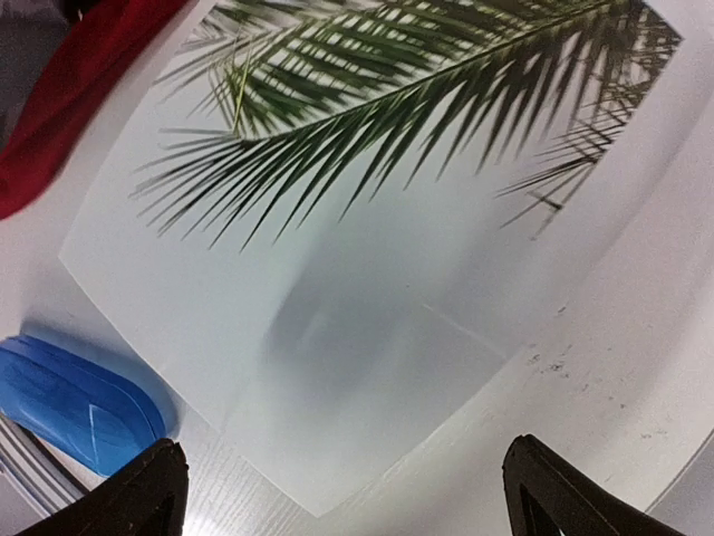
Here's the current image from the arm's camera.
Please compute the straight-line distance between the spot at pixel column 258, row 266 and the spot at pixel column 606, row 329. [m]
0.161 m.

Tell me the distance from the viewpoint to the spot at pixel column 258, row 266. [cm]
16.8 cm.

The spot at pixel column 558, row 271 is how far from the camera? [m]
0.147 m.

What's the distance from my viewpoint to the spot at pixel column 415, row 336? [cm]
16.1 cm.

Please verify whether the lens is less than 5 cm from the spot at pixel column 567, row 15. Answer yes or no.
No.

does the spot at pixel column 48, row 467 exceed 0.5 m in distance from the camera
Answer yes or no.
No.

